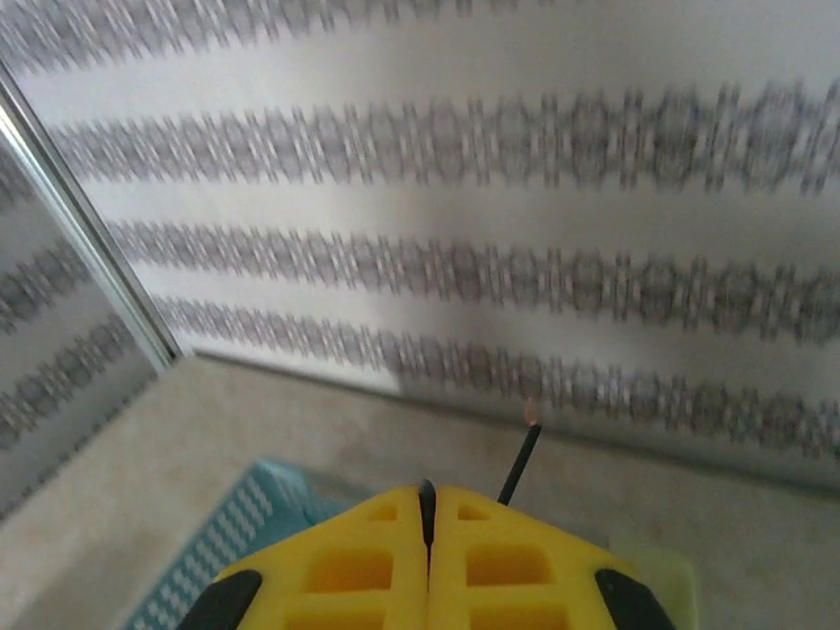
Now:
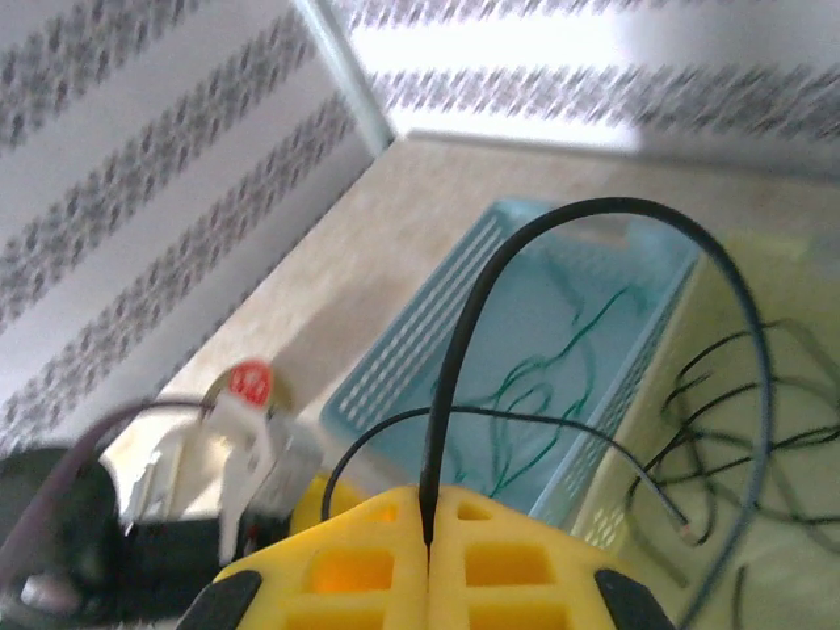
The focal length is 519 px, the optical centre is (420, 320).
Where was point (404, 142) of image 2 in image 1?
[186, 361]
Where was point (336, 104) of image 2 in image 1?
[111, 326]
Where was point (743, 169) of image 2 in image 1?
[481, 417]
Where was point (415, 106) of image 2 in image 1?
[197, 330]
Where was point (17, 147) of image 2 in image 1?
out of view
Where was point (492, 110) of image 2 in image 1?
[270, 344]
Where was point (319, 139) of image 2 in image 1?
[88, 361]
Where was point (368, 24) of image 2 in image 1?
[146, 262]
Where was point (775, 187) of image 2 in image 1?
[504, 435]
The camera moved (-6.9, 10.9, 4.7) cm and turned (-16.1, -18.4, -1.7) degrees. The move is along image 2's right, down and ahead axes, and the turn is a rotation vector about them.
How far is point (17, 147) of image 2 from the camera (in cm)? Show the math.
Match in image 1: out of view, so can't triangulate
Depth ~ 56.1 cm
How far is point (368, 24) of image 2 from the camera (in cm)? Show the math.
Match in image 1: (146, 262)
Lens distortion: small
Corrected for the turn = (146, 262) rotated by (16.1, 18.4, 1.7) degrees = (327, 114)
Parallax in y = 114 - 24 = 90 px
Pixels from centre = 114 - 320 = -206 px
Depth = (focal length * move down - pixels from centre * move ahead) / parallax = (519 * 10.9 - (-206) * 4.7) / 90 = (5657.1 - (-968.2)) / 90 = 6625.3 / 90 = 73.6 cm
